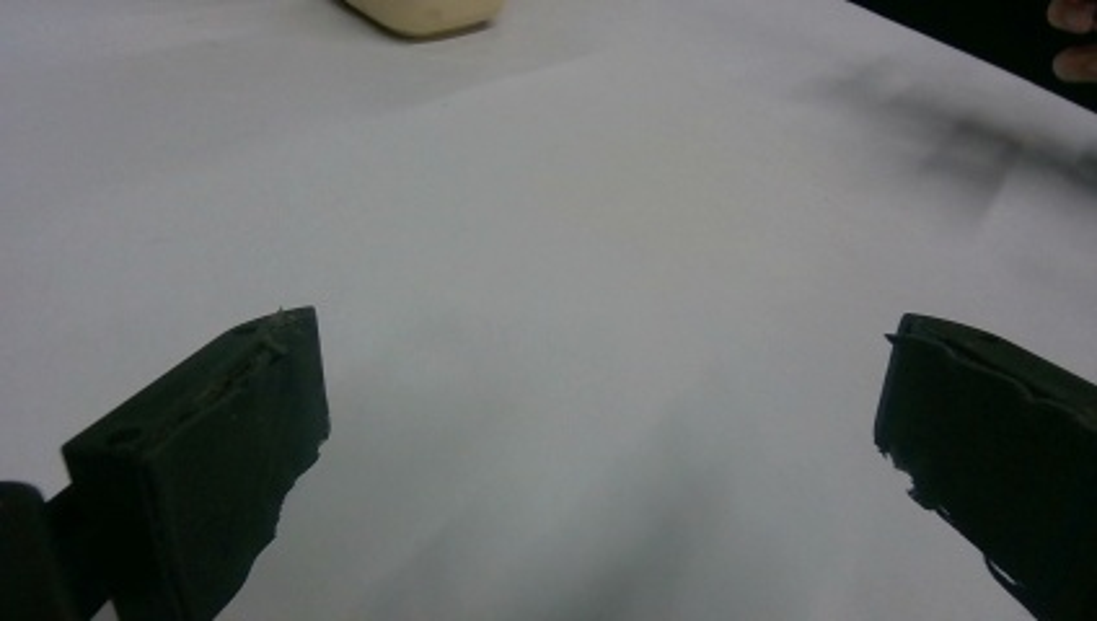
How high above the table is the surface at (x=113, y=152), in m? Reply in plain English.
It's 0.000 metres up.
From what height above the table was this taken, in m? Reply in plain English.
The camera is at 0.130 metres.
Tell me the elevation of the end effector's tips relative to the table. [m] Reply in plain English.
I'd estimate 0.045 metres.
